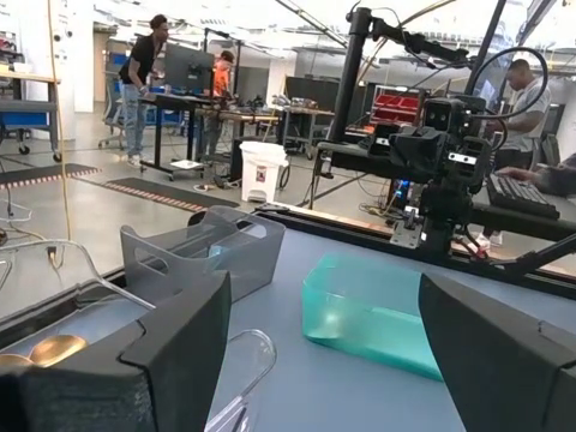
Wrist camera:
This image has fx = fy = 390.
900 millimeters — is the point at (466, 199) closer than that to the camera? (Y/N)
Y
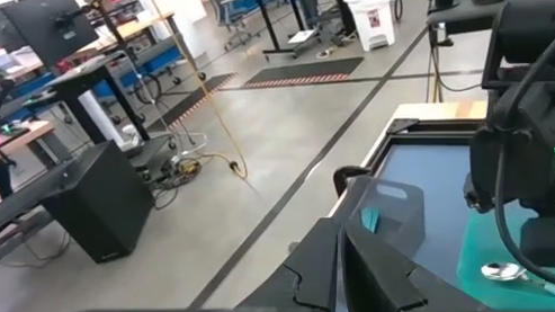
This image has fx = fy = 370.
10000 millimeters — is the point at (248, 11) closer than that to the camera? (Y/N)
Y
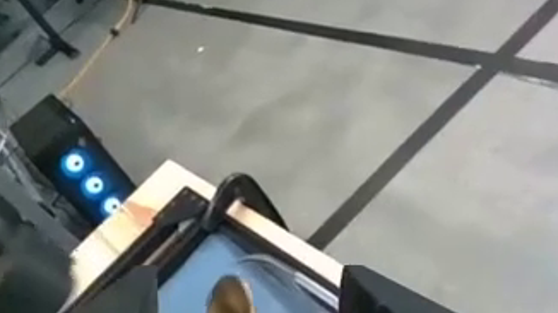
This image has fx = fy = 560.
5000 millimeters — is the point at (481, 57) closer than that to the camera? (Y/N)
Y
